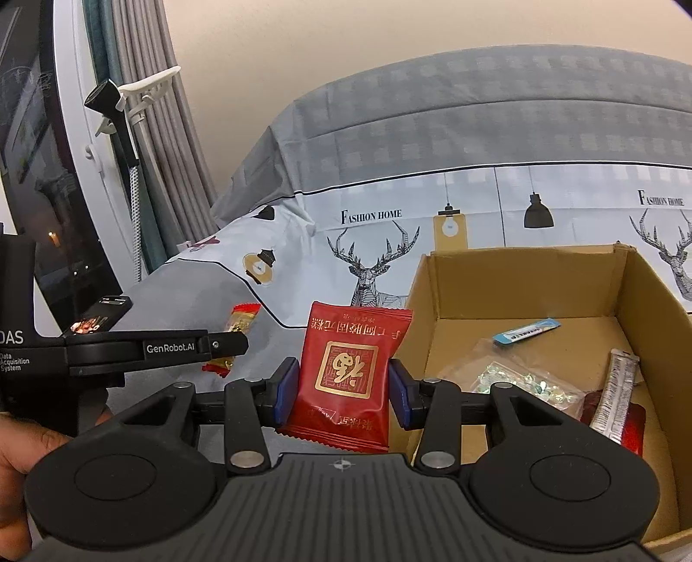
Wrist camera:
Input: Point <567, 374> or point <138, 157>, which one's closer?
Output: Point <567, 374>.
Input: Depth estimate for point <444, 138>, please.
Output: About 550 mm.
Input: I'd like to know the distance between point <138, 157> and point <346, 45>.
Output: About 627 mm.
